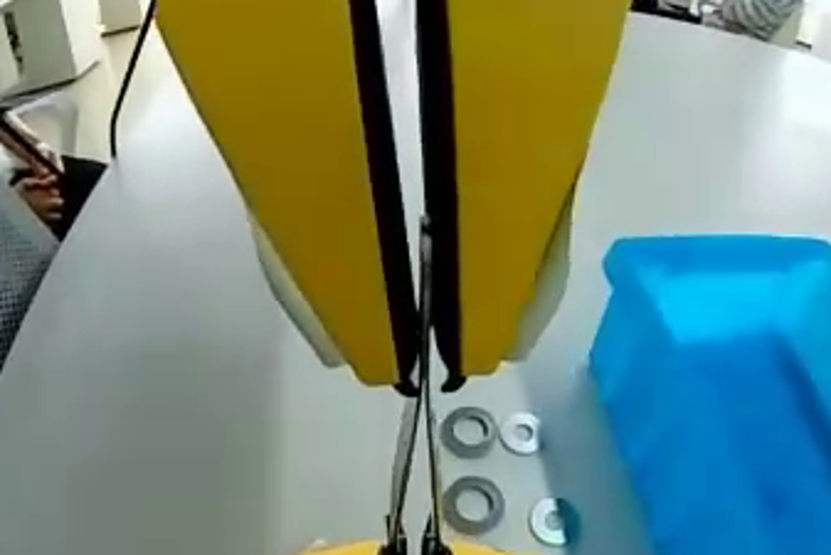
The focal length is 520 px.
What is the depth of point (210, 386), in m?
0.181
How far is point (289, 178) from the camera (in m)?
0.047
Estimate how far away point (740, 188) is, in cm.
29.6
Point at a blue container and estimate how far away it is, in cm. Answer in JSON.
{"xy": [814, 499], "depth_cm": 14.5}
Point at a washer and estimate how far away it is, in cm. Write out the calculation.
Location: (457, 487)
Edges: (442, 505), (504, 505)
Apparent size = 504 - 442 = 62 px
Physical size ≈ 1.9 cm
Depth = focal length × physical size / apparent size = 520 × 1.9 / 62 = 15.9 cm
